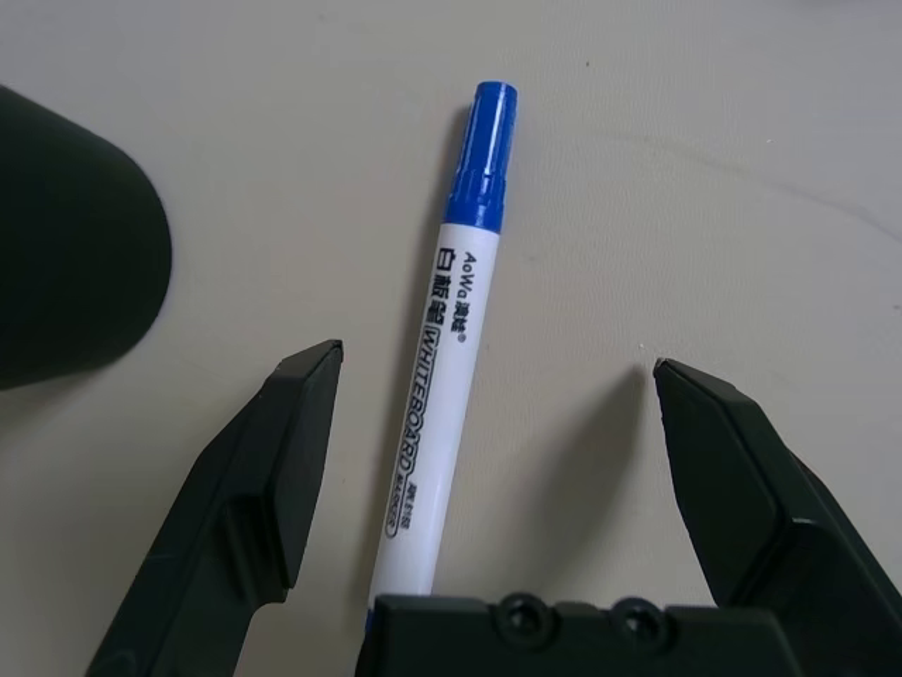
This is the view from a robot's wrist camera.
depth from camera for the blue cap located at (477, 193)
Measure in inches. 5
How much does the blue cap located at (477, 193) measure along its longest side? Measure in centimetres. 3
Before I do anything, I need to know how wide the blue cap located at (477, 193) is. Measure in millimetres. 11
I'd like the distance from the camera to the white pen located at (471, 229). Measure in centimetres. 13
